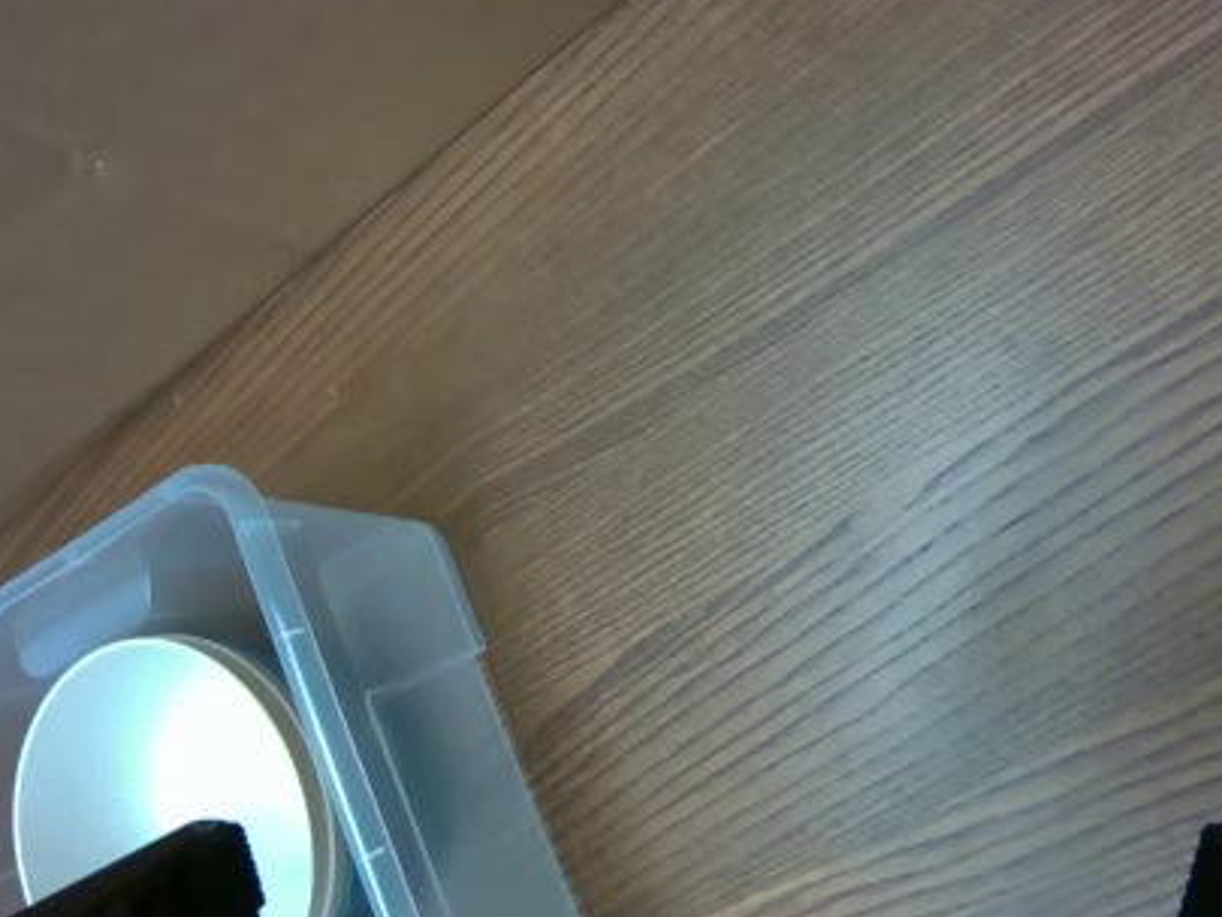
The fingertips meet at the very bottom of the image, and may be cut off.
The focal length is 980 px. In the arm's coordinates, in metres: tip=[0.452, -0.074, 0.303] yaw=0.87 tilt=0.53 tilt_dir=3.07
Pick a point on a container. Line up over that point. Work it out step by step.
Container: at (315, 586)
Where the gripper would land: (964, 606)
Gap right in the image: about -0.221 m
Gap up in the image: about 0.008 m
Image right, in the arm's axes = (cos(yaw), sin(yaw)) = (cos(0.87), sin(0.87)) = (0.645, 0.764)
Image up, in the arm's axes = (-sin(yaw), cos(yaw)) = (-0.764, 0.645)
Move = gap right * image right + gap up * image up = -0.221 * (0.645, 0.764) + 0.008 * (-0.764, 0.645) = (-0.149, -0.164) m
New position = tip + move = (0.452, -0.074) + (-0.149, -0.164) = (0.303, -0.238) m
Distance to move = sqrt((-0.149)^2 + (-0.164)^2) = 0.222 m
Already lined up (within 0.02 m)? 0.222 >= 0.02, so no
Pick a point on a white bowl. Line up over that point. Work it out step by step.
White bowl: at (161, 740)
Where the gripper would land: (964, 606)
Gap right in the image: about -0.344 m
Gap up in the image: about -0.067 m
Image right, in the arm's axes = (cos(yaw), sin(yaw)) = (cos(0.87), sin(0.87)) = (0.645, 0.764)
Image up, in the arm's axes = (-sin(yaw), cos(yaw)) = (-0.764, 0.645)
Move = gap right * image right + gap up * image up = -0.344 * (0.645, 0.764) + (-0.067) * (-0.764, 0.645) = (-0.171, -0.306) m
New position = tip + move = (0.452, -0.074) + (-0.171, -0.306) = (0.281, -0.380) m
Distance to move = sqrt((-0.171)^2 + (-0.306)^2) = 0.351 m
Already lined up (within 0.02 m)? 0.351 >= 0.02, so no
